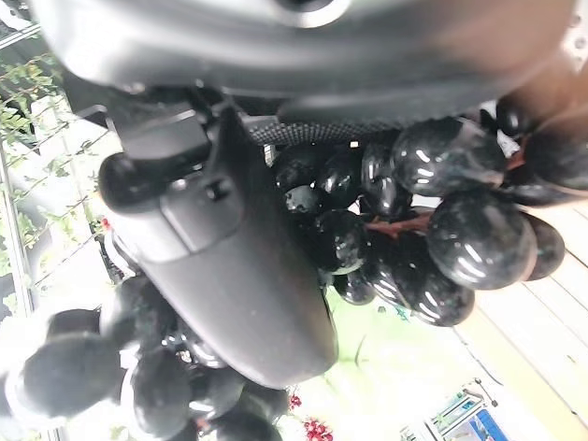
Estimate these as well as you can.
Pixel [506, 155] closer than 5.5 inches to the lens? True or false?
true

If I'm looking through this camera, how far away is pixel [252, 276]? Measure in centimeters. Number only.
6.8

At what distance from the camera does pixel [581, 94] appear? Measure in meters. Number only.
0.071

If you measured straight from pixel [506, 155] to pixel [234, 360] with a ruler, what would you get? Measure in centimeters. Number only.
9.6

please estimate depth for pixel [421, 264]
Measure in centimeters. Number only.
8.6

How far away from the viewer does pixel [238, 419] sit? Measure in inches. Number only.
3.7

